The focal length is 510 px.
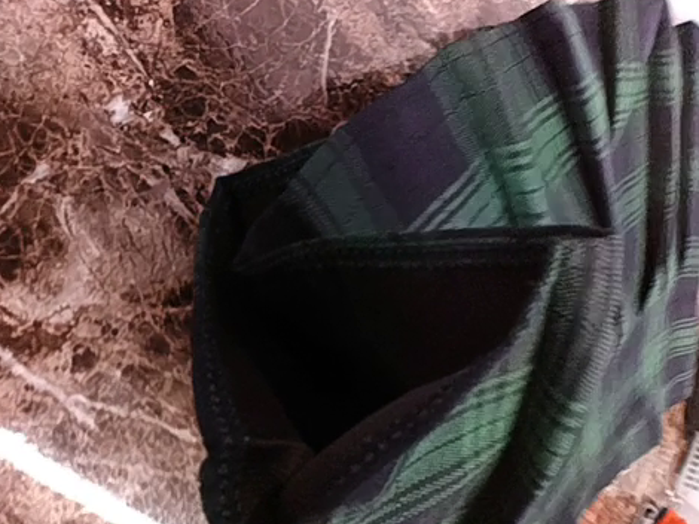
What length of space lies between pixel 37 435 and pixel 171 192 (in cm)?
9.3

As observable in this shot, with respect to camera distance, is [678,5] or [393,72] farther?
[678,5]

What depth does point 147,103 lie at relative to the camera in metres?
0.152

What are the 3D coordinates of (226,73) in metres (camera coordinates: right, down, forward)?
(-0.042, -0.066, 0.167)

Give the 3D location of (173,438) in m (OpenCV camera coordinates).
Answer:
(-0.062, 0.063, 0.167)

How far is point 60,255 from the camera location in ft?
0.459

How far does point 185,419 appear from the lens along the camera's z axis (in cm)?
16.9

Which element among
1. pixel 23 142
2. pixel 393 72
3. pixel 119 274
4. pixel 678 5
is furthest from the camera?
pixel 678 5

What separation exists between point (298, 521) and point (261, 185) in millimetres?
110

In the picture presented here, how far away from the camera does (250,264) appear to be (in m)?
0.141

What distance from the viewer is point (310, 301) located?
13.1cm

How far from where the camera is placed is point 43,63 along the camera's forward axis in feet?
0.427

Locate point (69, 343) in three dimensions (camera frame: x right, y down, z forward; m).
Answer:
(-0.088, 0.026, 0.143)

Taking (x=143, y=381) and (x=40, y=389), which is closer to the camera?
(x=40, y=389)

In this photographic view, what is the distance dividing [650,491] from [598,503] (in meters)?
0.186

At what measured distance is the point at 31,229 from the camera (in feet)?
0.438

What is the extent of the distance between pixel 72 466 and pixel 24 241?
7.7cm

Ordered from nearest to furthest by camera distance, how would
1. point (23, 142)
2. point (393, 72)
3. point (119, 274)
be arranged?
point (23, 142) → point (119, 274) → point (393, 72)

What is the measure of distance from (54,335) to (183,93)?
0.296 ft

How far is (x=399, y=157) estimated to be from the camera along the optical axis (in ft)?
0.538

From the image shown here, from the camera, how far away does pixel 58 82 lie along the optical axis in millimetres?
134

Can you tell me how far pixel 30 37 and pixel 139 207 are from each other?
67mm

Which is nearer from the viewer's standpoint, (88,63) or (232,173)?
(88,63)
